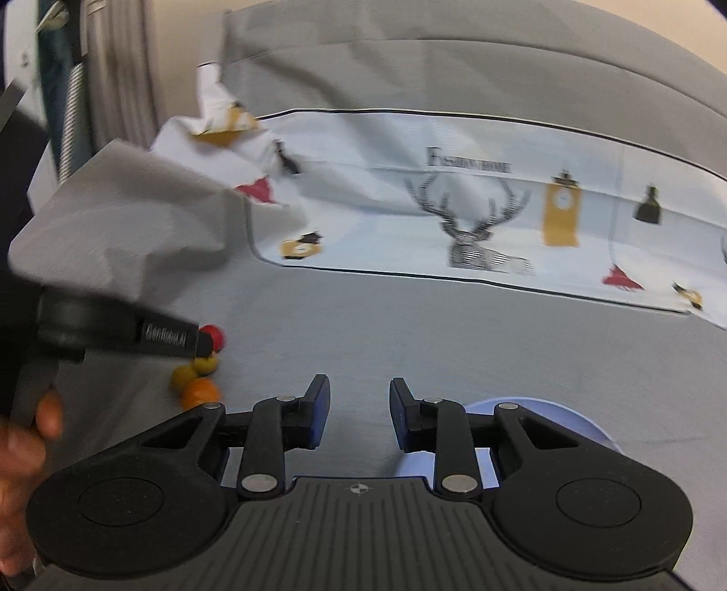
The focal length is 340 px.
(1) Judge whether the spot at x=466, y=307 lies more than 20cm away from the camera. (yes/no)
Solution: Yes
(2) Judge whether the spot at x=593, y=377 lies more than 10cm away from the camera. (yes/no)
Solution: Yes
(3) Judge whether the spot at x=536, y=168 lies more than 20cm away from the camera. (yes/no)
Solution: Yes
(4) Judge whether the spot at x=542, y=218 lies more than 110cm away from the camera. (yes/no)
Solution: No
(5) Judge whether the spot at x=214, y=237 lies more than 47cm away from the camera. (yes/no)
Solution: No
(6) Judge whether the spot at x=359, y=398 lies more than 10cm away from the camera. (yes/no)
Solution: Yes
